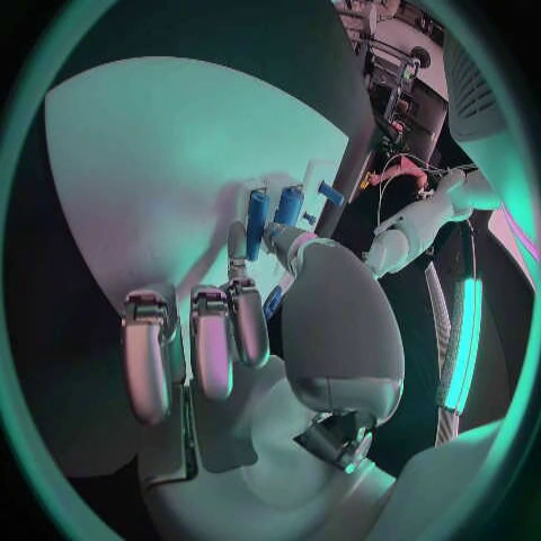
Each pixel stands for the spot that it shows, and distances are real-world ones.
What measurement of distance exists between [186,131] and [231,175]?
1.76 inches

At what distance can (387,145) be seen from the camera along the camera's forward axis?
452 mm

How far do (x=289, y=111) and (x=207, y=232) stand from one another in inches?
4.46

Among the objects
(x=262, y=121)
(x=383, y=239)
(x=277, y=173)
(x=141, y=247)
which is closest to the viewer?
(x=141, y=247)

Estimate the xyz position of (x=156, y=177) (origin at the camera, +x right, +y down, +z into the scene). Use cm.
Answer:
(-6.0, -4.0, 6.3)

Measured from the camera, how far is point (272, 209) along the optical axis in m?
0.14

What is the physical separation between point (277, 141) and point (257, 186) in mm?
43

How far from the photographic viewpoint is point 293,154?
0.15 metres

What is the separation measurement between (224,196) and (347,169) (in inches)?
15.87

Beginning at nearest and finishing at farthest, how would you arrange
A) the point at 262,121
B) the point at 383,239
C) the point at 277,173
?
1. the point at 262,121
2. the point at 277,173
3. the point at 383,239

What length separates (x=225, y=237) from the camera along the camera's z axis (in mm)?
133

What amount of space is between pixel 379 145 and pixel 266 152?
0.71m

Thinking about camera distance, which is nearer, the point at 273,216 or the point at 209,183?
the point at 209,183

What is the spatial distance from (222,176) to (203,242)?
0.04 meters

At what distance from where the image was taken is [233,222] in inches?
5.17

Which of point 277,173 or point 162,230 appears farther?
point 277,173

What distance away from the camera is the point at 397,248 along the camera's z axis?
0.31m

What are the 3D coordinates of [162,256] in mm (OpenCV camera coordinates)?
(-72, -7, 90)

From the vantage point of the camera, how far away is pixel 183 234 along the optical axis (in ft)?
0.32

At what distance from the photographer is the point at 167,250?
0.299 feet

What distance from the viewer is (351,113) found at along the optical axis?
0.20 metres

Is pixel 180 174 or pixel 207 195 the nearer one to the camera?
pixel 180 174

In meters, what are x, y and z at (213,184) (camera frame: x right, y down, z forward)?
(-0.038, -0.048, 0.096)
